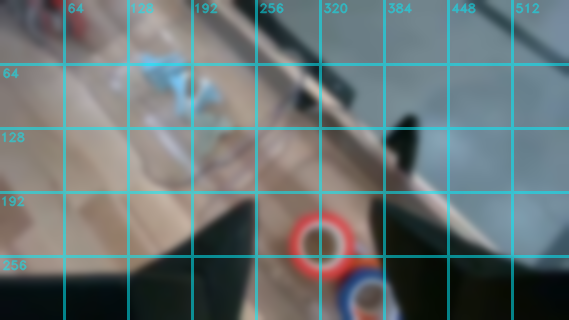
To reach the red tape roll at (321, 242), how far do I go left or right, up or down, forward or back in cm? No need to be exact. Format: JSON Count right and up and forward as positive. {"right_cm": 2, "up_cm": -14, "forward_cm": 17}
